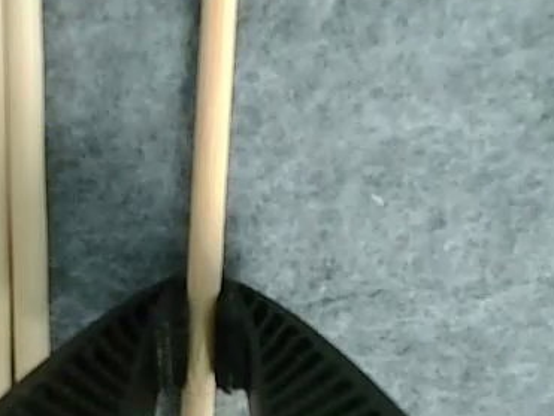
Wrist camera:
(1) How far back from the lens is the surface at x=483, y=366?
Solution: The camera sees the surface at x=483, y=366 at a depth of 153 mm.
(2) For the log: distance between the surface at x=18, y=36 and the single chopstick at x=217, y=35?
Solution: From the surface at x=18, y=36 to the single chopstick at x=217, y=35 it is 40 mm.
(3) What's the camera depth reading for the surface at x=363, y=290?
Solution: The surface at x=363, y=290 lies at roughly 148 mm from the camera.
